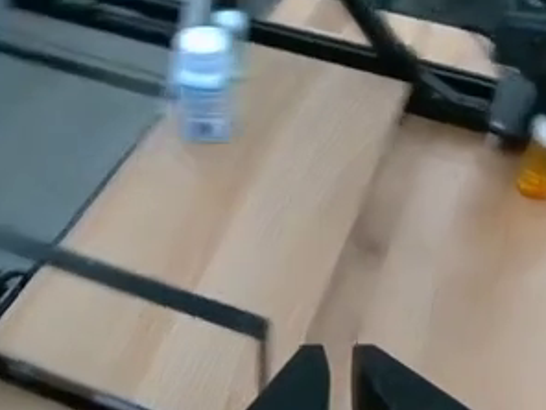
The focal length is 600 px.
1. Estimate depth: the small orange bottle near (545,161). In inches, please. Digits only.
21.1
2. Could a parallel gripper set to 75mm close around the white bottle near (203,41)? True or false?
true
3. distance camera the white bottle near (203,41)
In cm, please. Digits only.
47.0
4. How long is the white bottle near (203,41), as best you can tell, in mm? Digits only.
93
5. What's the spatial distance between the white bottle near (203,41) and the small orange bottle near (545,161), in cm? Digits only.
31.7
